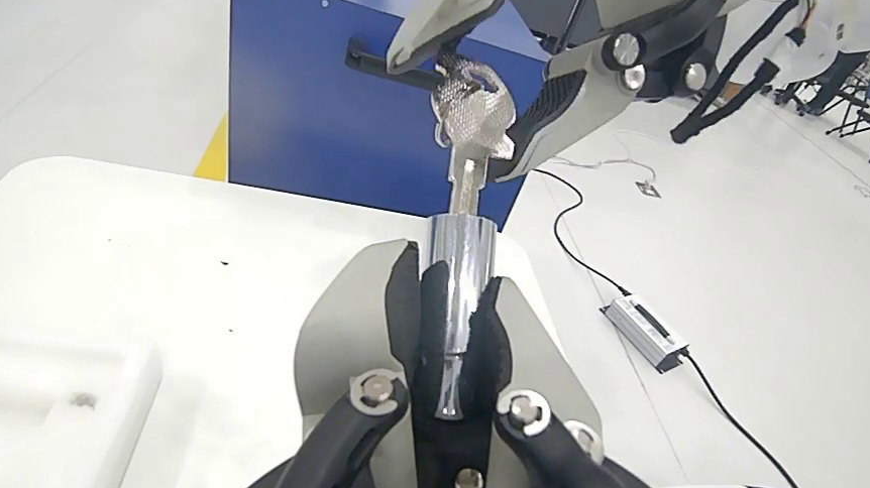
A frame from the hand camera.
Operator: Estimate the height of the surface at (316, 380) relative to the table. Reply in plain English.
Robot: The surface at (316, 380) is 27.0 centimetres above the table.
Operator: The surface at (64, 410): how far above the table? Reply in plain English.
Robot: The surface at (64, 410) is 3.3 centimetres above the table.
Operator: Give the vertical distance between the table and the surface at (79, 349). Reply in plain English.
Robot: The surface at (79, 349) is 3.8 centimetres above the table.
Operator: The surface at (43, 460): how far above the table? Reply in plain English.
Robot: The surface at (43, 460) is 3.2 centimetres above the table.
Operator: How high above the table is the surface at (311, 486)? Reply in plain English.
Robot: Measured up from the table, the surface at (311, 486) is at 27.5 centimetres.
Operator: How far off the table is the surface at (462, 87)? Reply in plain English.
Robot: Relative to the table, the height of the surface at (462, 87) is 30.8 centimetres.
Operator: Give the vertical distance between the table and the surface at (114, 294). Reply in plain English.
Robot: Measured up from the table, the surface at (114, 294) is at 0.0 centimetres.
